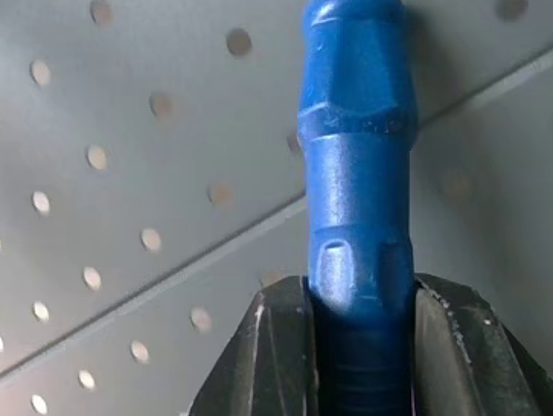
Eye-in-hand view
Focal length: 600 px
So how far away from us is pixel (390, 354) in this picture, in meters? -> 0.086 meters
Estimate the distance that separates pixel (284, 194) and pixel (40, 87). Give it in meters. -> 0.068 meters
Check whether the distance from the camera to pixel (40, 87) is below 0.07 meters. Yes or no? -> no
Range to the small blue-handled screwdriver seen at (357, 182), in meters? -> 0.091 meters
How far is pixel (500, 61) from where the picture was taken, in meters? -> 0.109 meters
